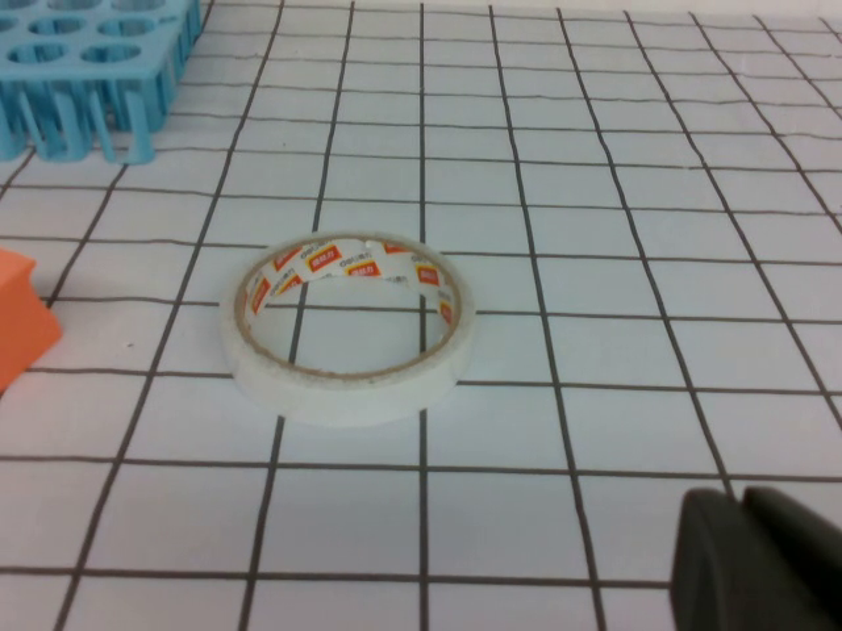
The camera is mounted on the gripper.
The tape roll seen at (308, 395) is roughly 9.5 centimetres across.
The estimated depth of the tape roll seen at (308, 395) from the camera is 28.1 centimetres.
